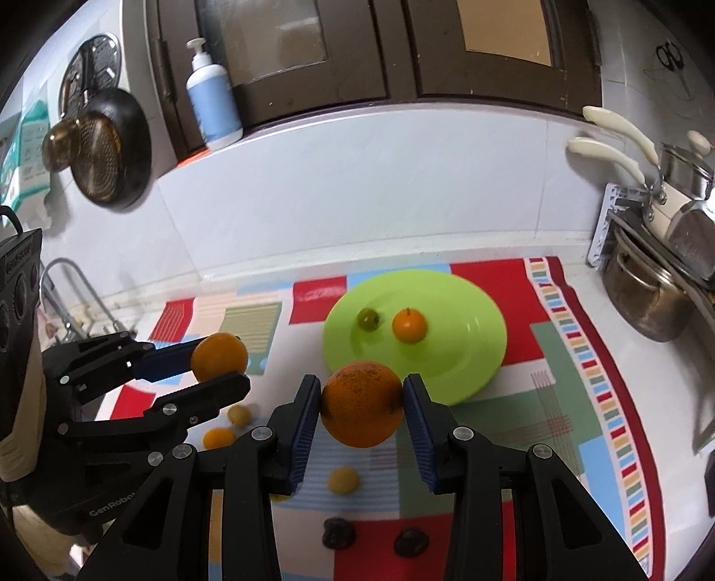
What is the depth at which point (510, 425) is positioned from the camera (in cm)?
22.3

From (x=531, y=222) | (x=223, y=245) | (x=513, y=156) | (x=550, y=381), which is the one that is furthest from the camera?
(x=223, y=245)

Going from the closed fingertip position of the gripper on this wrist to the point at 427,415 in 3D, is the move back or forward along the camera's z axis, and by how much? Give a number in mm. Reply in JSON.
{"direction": "back", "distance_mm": 47}

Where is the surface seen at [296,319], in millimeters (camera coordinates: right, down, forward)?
(-92, 16, 379)

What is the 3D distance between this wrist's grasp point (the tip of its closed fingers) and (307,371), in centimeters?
19.7

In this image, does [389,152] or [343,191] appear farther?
[343,191]

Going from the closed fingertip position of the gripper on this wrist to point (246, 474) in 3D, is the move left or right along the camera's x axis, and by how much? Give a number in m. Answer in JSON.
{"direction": "left", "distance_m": 0.029}

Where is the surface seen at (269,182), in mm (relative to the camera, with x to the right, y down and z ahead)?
(-123, -168, 328)

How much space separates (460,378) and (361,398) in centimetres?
19.0

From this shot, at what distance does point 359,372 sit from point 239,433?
229mm

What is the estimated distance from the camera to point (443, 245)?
38.3 centimetres

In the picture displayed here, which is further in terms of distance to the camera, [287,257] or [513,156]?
[287,257]

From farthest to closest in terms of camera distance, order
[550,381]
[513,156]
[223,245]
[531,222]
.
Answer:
[223,245] → [531,222] → [513,156] → [550,381]

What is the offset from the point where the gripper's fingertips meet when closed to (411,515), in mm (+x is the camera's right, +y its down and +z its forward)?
(41, 138, 52)

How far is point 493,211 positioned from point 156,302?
639 millimetres

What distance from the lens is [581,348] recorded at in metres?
0.262

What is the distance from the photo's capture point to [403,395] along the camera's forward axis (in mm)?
109

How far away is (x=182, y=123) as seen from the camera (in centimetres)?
30.1

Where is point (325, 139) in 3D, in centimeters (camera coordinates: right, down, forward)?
(-4.5, -20.6, 29.1)

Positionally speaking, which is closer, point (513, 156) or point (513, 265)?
point (513, 156)

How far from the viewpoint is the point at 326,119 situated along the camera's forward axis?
280 mm

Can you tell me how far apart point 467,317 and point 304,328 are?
0.212 m

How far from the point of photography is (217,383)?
115 millimetres

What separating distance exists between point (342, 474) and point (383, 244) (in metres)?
0.304

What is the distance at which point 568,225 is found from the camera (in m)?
0.347

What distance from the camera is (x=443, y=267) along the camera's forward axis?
38.9 centimetres

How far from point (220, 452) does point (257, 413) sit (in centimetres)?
23.7
